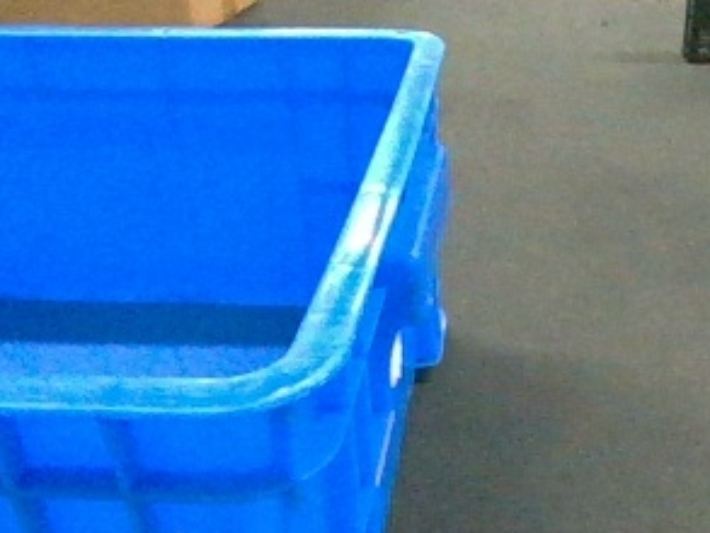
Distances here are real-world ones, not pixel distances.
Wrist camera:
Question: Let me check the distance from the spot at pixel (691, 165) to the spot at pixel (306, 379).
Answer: 66.0 cm

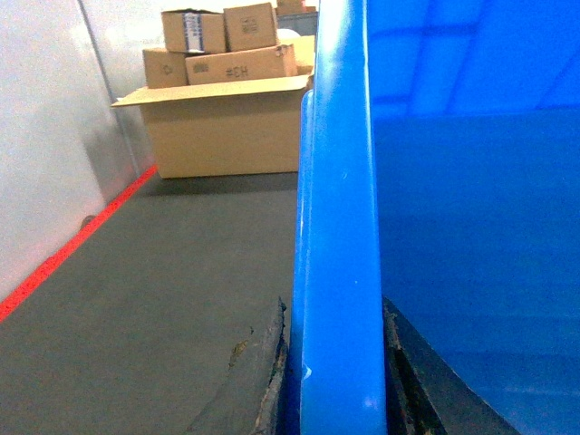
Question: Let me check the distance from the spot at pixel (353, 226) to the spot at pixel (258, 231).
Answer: 68.6 cm

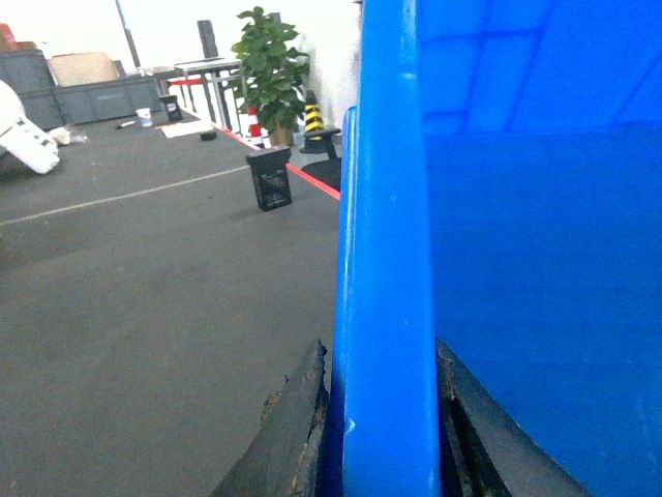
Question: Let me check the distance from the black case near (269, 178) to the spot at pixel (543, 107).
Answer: 77.1 cm

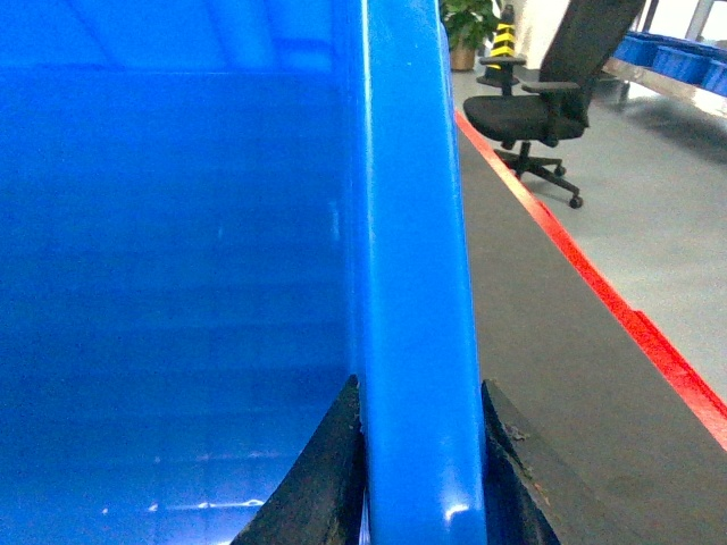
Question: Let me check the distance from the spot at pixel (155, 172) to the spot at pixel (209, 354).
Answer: 10.4 cm

